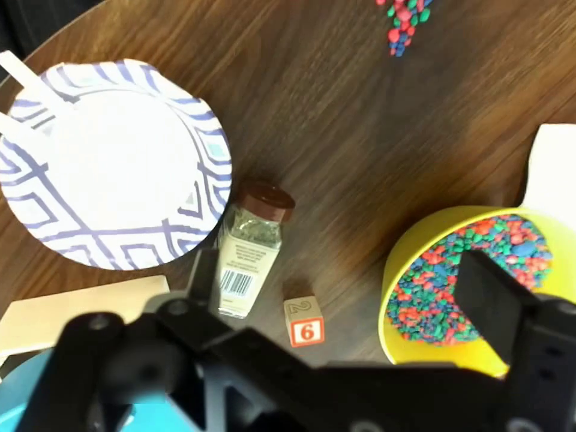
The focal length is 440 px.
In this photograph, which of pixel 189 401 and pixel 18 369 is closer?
pixel 189 401

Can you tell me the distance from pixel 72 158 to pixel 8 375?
0.158m

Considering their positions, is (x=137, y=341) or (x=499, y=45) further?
(x=499, y=45)

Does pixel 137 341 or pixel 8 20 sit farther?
pixel 8 20

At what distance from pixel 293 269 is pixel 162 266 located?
0.376 feet

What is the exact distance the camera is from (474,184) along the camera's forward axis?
38.8cm

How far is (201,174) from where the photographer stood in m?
0.320

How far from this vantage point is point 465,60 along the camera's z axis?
13.24 inches

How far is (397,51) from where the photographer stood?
0.321 meters

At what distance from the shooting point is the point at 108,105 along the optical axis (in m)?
0.294

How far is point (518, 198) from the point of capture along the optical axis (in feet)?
1.328

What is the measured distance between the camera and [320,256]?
395 mm

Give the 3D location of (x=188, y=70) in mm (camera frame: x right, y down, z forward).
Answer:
(-69, -101, 302)

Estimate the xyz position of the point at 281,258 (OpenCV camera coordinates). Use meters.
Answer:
(-0.007, 0.038, 0.389)

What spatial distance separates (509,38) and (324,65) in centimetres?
13.7

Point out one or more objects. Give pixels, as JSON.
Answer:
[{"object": "glass jar", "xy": [248, 258]}]

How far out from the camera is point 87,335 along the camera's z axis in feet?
0.324

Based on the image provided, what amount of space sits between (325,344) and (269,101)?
0.253 meters
